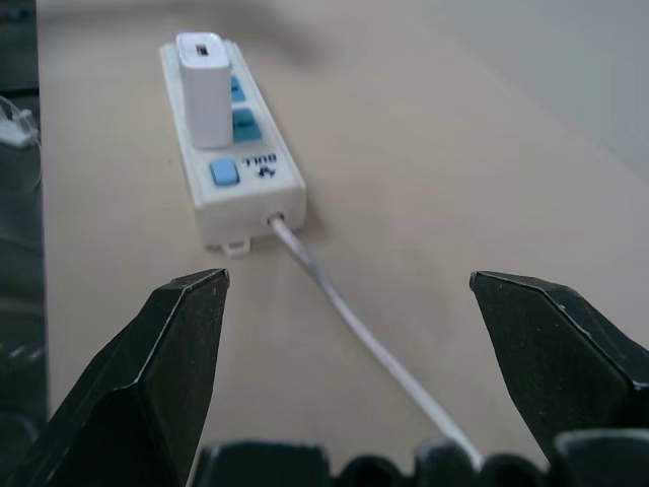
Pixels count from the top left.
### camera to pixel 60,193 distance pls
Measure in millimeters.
248 mm

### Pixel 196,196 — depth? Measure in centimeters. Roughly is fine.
21 cm

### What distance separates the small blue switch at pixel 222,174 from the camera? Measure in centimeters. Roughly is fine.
21 cm

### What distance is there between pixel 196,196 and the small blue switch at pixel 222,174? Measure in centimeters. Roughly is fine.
2 cm

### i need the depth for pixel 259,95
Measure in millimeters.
274 mm

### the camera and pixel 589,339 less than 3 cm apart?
No

